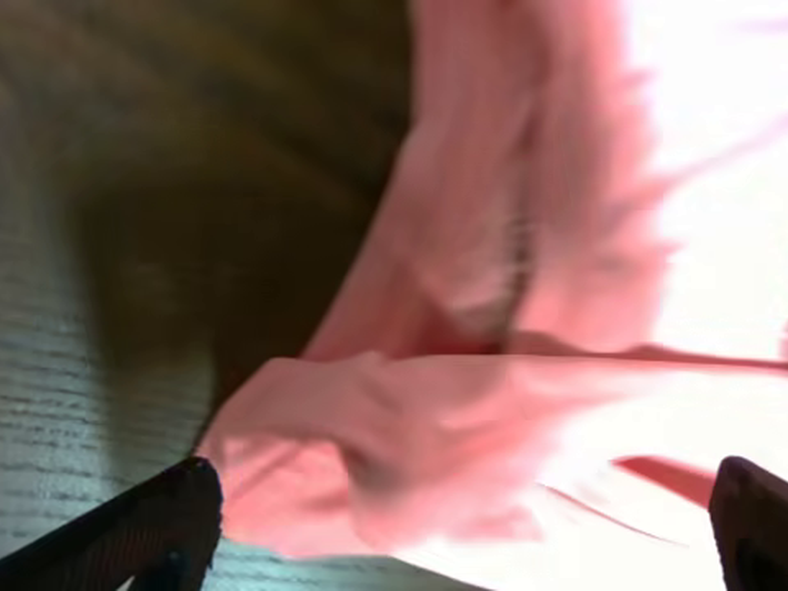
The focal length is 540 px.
how far ahead of the gripper tips is the thin fabric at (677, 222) along its axis
[millimetres] Tell me briefly.

Around 86 mm to go.

I want to point straight at the thin fabric. In my camera view, up or down? Answer in a sentence.

Shift up, then it points at the thin fabric.

What is the lateral distance, with direction, from the gripper tips to the thin fabric in millimetres? Tell me briefly.

Looks like 68 mm to the right.

